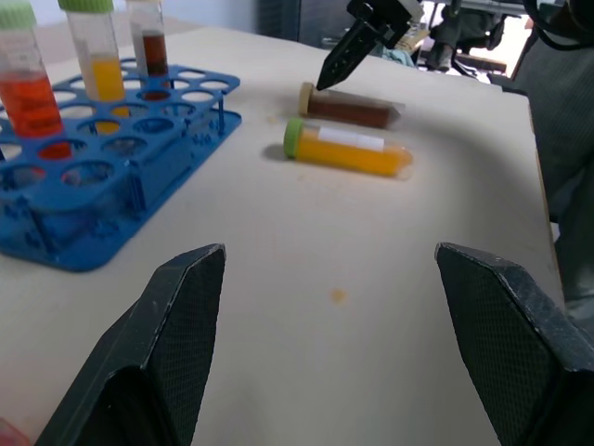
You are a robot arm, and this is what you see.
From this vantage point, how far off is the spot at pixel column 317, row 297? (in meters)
approximately 0.205 m
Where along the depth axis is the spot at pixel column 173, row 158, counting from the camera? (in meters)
approximately 0.266 m
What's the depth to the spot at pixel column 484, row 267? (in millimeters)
approximately 78 mm
